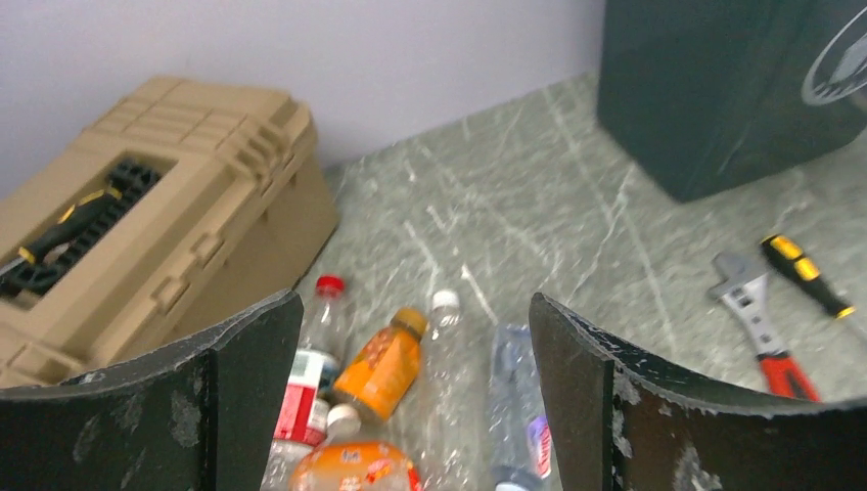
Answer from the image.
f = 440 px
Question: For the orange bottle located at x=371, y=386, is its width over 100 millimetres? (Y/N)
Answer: N

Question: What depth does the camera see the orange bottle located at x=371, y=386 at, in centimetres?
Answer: Roughly 41.4 centimetres from the viewpoint.

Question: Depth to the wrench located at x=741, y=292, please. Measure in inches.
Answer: It's 18.2 inches away.

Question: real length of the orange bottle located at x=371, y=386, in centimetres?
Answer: Best guess, 11.7 centimetres.

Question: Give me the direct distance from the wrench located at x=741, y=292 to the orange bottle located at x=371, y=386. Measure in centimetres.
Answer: Roughly 39.6 centimetres in a straight line.

